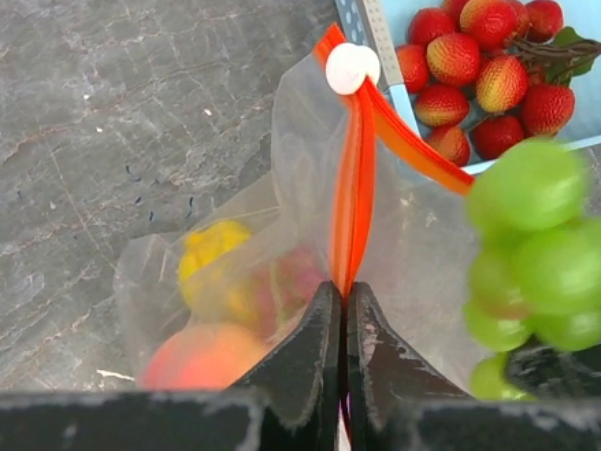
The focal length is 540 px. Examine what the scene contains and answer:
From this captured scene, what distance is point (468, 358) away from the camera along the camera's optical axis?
0.398m

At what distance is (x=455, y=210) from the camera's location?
0.414 meters

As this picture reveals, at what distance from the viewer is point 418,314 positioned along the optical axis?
0.396m

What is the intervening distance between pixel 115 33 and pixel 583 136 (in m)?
0.384

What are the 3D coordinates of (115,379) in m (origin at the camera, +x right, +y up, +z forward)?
(-0.117, -0.098, 0.352)

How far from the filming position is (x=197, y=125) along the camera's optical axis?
38.5 cm

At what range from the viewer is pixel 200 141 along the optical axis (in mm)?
384

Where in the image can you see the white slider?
[352, 69]

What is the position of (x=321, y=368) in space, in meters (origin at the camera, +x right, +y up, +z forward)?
(0.003, -0.023, 0.088)

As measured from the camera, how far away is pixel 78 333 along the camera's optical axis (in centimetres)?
35.2

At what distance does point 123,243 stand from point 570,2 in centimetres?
43.2

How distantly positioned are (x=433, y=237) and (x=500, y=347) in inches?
10.76

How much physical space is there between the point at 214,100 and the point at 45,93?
0.356 feet

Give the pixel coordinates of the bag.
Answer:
[304, 141]

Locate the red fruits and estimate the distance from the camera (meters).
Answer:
(475, 69), 0.371 meters

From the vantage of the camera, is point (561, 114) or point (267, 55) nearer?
point (561, 114)

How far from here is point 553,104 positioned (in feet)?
1.208

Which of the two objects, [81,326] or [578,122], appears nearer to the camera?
[81,326]

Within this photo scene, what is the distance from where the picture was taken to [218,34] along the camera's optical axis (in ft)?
1.302

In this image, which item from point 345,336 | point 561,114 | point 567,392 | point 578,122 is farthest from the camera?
point 578,122

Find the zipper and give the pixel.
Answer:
(352, 198)
